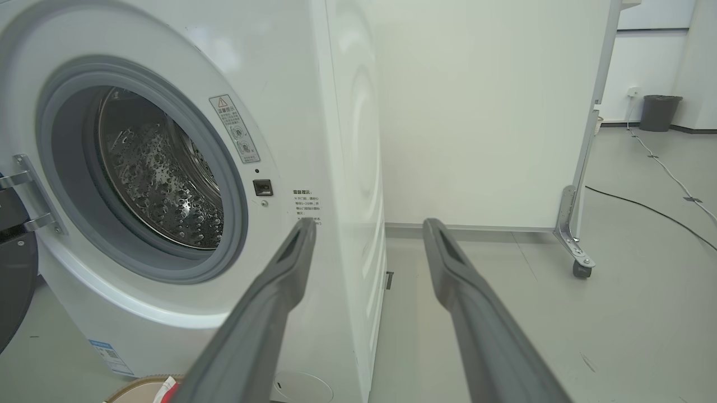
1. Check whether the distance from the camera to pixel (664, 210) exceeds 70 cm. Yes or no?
yes
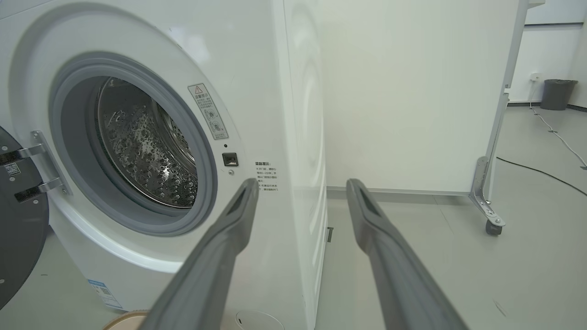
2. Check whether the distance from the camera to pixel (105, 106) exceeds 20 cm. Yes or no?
yes
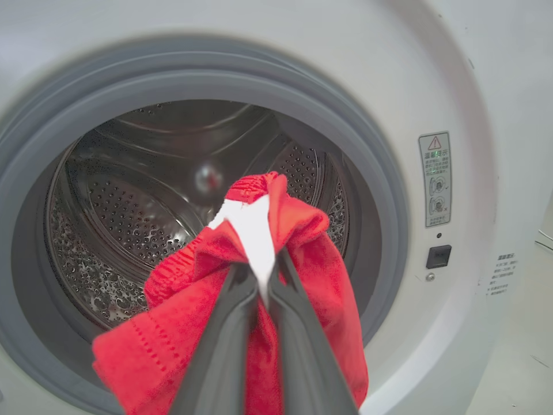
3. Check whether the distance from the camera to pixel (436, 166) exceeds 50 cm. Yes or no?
no
